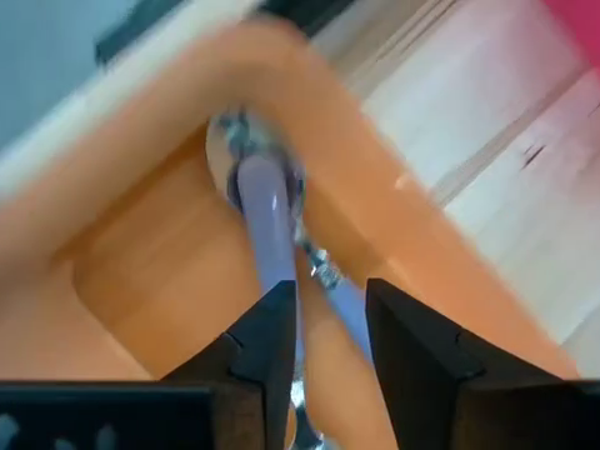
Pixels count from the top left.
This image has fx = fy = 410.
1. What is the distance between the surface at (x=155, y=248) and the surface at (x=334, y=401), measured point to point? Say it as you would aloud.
ten centimetres
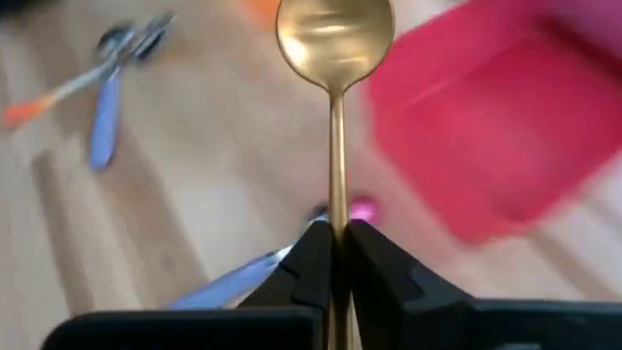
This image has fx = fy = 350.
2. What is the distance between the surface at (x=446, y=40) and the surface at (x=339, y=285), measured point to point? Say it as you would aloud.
twenty-one centimetres
